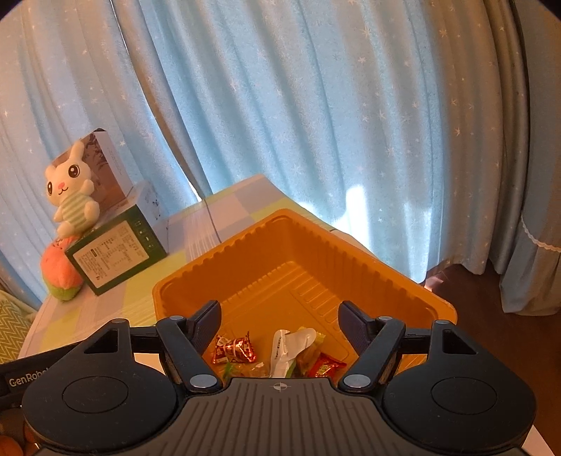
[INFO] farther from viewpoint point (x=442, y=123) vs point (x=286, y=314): point (x=442, y=123)
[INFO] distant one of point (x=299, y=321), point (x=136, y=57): point (x=136, y=57)
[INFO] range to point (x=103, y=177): 19.1 inches
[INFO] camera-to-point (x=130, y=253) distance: 18.3 inches
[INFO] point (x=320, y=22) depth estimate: 20.7 inches
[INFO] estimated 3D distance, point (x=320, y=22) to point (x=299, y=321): 28.9 inches
